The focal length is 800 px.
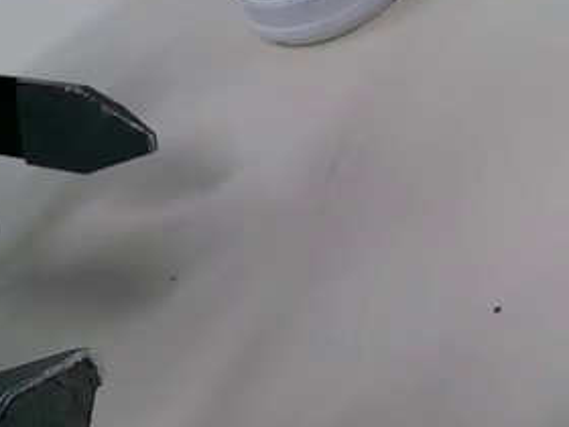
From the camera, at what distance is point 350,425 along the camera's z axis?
183 millimetres

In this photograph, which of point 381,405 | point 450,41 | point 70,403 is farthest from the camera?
point 450,41

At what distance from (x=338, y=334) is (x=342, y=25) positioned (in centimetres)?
14.8

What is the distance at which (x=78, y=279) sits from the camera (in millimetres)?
291

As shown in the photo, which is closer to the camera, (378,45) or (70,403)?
(70,403)

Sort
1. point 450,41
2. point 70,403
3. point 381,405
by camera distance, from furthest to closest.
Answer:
point 450,41, point 381,405, point 70,403

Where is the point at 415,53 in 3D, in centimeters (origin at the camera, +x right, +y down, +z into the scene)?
(4.5, -5.4, 28.0)

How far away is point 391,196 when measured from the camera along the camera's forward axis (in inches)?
9.18

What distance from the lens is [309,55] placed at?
12.41 inches

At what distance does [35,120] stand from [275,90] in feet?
0.294

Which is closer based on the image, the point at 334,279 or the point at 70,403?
the point at 70,403

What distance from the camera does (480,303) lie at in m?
0.188

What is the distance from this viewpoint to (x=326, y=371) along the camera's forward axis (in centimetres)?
19.9

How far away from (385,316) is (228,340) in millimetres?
49

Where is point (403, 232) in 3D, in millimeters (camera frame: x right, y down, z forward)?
(33, 6, 219)

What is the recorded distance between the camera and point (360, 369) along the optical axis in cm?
19.4

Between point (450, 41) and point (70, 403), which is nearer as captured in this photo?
point (70, 403)

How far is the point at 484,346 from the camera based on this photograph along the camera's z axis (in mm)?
179

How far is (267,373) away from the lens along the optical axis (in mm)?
209

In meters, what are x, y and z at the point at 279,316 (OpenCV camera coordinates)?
(-0.001, 0.029, 0.222)

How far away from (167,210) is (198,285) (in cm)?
4.9

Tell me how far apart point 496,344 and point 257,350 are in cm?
6.9
